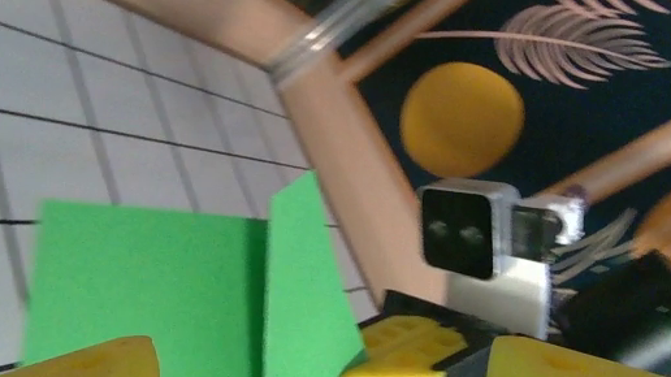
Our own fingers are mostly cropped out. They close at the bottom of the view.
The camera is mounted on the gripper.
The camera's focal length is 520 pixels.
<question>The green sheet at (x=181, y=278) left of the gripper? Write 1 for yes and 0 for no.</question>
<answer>1</answer>
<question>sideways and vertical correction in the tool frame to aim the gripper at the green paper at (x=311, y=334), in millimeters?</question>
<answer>3 millimeters to the left, 52 millimeters down.</answer>
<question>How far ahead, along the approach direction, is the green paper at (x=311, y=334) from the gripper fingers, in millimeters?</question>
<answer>61 millimeters.</answer>
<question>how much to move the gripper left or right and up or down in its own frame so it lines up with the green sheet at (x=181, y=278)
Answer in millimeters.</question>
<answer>43 millimeters to the left, 29 millimeters down.</answer>
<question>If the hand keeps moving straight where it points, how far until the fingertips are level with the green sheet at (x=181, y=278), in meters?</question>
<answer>0.062 meters.</answer>
